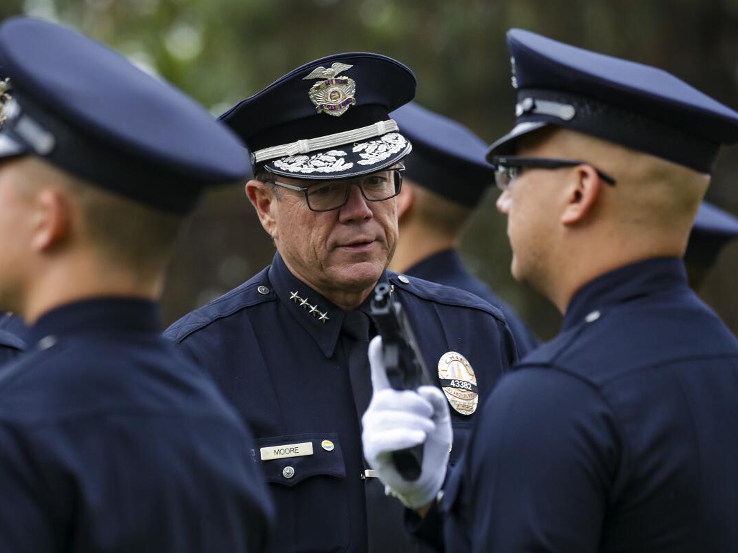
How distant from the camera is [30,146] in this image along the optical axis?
14.3 feet

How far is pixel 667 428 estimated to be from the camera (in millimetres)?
5110

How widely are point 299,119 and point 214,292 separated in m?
14.4

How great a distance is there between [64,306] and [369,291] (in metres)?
3.40

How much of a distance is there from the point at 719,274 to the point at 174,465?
1401 cm

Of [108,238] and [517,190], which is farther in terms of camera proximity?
[517,190]

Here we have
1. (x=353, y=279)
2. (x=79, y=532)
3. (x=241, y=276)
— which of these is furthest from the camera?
(x=241, y=276)

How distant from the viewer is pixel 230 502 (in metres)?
4.43

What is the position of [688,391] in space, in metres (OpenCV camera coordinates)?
(0.69, 0.25, 5.24)

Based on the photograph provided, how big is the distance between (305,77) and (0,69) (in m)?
1.05

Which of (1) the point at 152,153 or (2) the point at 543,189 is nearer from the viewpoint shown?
(1) the point at 152,153

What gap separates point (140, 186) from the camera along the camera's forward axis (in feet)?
14.4

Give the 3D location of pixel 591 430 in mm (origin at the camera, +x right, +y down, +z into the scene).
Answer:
(466, 324, 5070)

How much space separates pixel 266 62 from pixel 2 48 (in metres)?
14.2

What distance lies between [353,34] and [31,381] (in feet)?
46.6

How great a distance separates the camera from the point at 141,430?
4240 mm

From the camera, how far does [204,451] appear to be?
4377 millimetres

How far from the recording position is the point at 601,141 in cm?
546

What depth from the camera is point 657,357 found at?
5.29 metres

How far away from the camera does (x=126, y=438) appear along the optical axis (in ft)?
13.8

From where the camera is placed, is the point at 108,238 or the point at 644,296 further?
the point at 644,296

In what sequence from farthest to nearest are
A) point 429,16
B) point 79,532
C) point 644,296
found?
point 429,16 > point 644,296 > point 79,532

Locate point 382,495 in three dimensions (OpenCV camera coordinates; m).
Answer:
(0.04, 0.64, 7.02)
